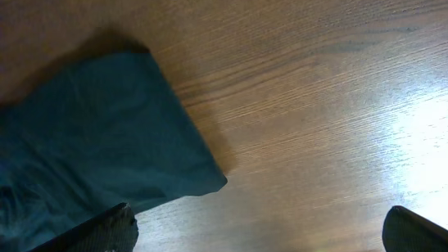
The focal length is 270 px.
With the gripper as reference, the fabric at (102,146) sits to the left.
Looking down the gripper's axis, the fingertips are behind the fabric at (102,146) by 0.19m.
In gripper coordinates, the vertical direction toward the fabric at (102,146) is down.
